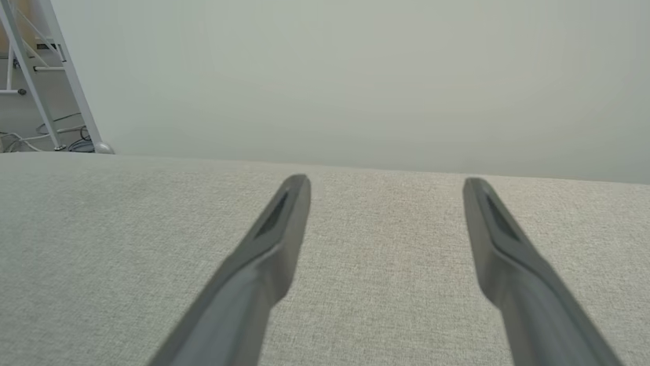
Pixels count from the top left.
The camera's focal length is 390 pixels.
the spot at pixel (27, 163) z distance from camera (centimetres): 56.2
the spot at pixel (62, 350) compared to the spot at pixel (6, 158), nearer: spot at pixel (62, 350)
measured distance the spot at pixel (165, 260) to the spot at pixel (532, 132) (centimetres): 55.4
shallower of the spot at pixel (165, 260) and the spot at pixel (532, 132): spot at pixel (165, 260)
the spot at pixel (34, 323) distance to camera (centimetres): 30.2
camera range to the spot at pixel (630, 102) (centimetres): 52.2
